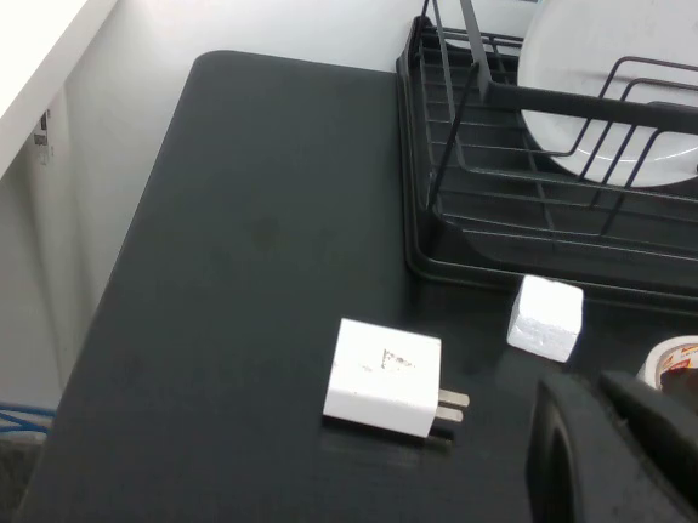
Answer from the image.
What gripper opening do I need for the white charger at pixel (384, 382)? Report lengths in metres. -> 0.05 m
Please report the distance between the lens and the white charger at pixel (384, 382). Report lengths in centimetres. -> 36 cm
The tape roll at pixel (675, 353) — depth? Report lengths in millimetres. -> 413 mm
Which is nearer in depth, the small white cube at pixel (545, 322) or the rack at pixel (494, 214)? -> the small white cube
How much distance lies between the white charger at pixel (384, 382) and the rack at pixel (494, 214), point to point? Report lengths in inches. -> 7 in
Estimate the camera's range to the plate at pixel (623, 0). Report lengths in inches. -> 18 in
